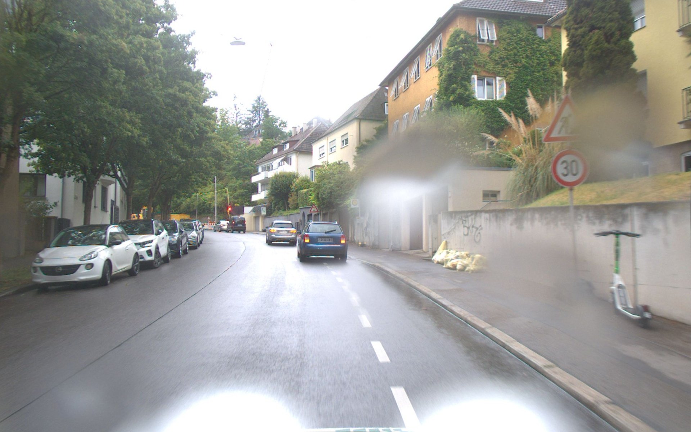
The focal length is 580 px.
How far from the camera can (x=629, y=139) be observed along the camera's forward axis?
18.4m

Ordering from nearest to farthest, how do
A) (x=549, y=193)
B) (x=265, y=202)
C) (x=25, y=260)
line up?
(x=549, y=193) < (x=25, y=260) < (x=265, y=202)

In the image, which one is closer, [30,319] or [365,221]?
[30,319]

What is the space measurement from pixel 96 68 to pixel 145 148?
10944 millimetres

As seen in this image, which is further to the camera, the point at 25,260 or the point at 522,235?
the point at 25,260

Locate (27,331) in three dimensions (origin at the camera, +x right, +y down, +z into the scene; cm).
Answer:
(-470, 165, 844)

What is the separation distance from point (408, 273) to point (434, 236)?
605 cm

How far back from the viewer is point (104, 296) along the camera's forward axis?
12.3 m

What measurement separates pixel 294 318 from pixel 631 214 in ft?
17.4

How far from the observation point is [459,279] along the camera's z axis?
1307 cm

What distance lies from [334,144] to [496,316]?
58.4 metres

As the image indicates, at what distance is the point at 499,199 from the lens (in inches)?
856

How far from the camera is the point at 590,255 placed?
996 cm

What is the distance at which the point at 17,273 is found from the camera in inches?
700

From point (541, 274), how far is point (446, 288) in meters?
2.00

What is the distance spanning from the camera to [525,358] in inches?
247

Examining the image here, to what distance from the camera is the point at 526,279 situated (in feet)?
41.4

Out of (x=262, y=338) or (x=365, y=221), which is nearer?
(x=262, y=338)

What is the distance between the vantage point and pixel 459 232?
17.9 meters

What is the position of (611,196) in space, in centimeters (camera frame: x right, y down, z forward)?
(566, -33, 1263)

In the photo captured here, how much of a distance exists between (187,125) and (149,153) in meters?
2.98

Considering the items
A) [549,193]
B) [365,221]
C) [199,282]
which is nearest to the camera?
[199,282]

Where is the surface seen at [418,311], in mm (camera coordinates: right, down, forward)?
(1118, 1556, 9627)
